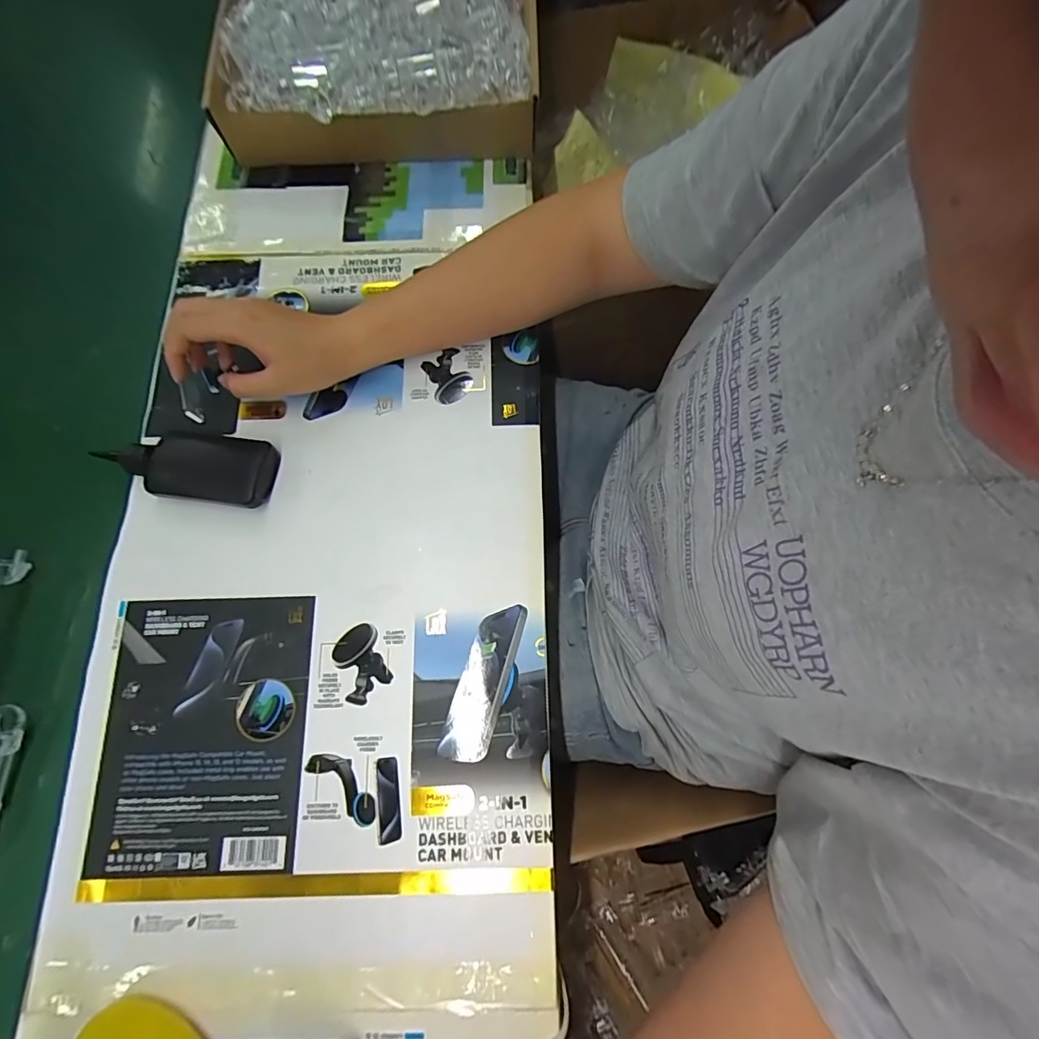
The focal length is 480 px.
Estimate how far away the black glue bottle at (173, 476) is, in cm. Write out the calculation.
Edges: (90, 451), (276, 477)
True size ≈ 15.1 cm
Size in pixels = √((276 − 90)² + (477 − 451)²) = 188 px
Distance from the camera = focal length × true size / size in pixels = 480 × 15.1 / 188 = 38.6 cm
